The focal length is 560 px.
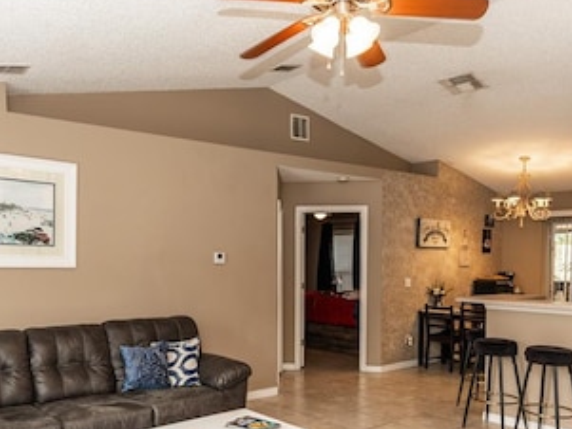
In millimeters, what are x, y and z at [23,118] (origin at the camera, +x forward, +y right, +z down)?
(4250, -2015, -727)

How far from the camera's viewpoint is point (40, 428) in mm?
3101

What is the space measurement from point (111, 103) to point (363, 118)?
121 inches

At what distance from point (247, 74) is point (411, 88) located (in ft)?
5.49

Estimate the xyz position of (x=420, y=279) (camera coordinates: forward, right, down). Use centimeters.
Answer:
(788, 181, 93)

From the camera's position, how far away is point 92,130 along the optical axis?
4.65 metres

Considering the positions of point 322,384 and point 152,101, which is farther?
point 322,384

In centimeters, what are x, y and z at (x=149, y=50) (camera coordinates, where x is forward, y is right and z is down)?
(407, -98, -114)

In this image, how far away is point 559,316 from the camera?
4.73 m

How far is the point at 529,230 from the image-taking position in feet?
31.9

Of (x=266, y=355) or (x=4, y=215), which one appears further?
(x=266, y=355)

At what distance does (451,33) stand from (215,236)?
2630 millimetres

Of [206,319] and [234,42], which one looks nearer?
[234,42]

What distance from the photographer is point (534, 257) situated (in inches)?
378

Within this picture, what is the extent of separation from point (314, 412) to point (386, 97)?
330 cm

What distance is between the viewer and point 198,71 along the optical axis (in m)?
4.85

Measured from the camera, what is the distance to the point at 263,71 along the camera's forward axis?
531 centimetres

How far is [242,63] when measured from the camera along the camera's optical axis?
493 centimetres

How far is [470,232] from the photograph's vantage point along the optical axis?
886 cm

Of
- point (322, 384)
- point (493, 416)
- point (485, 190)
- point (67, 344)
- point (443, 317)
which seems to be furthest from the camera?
point (485, 190)

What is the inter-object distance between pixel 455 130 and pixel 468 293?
9.63 feet

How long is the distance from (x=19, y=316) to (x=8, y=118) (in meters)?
1.50

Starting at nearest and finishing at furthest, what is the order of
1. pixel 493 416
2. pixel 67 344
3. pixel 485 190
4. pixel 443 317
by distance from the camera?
pixel 67 344 → pixel 493 416 → pixel 443 317 → pixel 485 190
